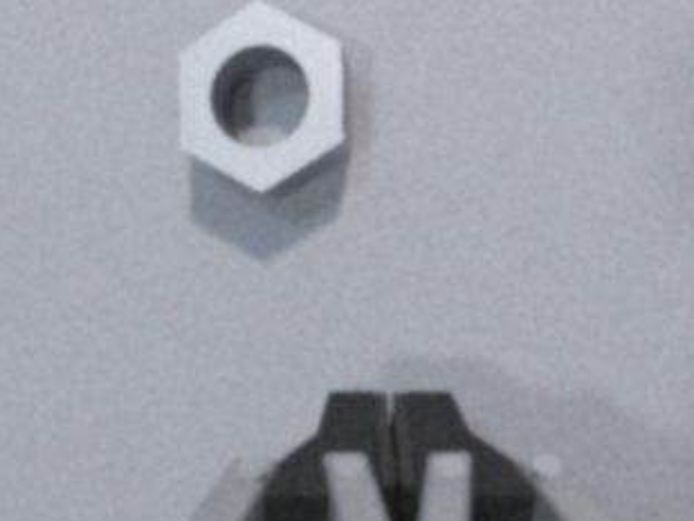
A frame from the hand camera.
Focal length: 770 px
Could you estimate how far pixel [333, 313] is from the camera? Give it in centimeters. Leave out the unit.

16.5

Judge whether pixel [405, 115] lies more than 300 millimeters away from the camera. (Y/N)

N

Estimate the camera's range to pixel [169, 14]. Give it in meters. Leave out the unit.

0.171

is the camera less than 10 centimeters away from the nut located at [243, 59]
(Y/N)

N

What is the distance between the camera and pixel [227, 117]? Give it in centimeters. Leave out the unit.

16.5

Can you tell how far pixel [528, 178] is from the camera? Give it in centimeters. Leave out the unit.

16.1

